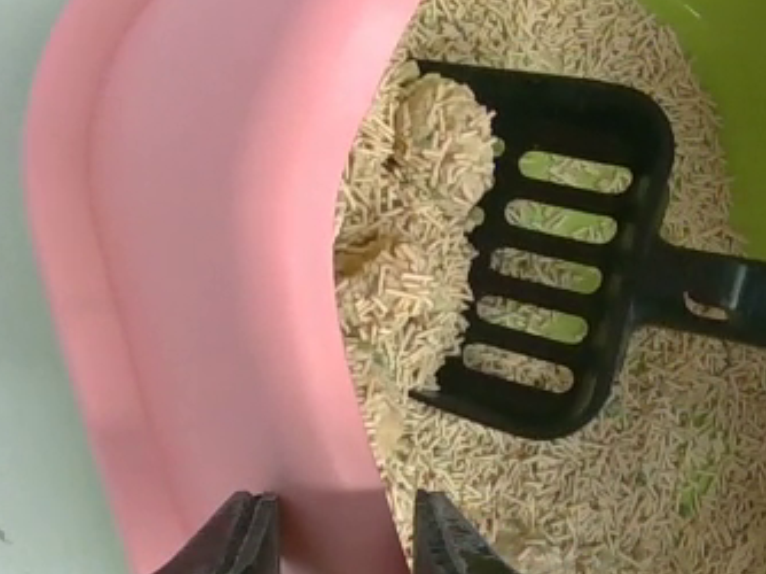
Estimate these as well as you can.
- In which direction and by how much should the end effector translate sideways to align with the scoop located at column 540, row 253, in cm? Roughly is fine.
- In the left-right direction, the scoop located at column 540, row 253 is displaced from the claw by 6 cm to the right.
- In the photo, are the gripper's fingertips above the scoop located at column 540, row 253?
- No.
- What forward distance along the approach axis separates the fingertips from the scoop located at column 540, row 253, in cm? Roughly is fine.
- In the gripper's forward direction, the gap from the tips to the scoop located at column 540, row 253 measures 12 cm.
